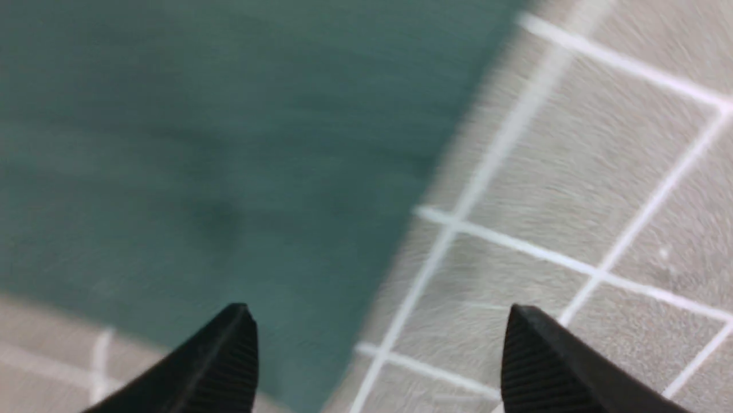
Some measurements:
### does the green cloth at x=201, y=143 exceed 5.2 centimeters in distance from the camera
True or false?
true

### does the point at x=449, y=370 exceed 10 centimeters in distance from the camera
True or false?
true

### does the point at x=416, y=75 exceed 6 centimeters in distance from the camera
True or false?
true

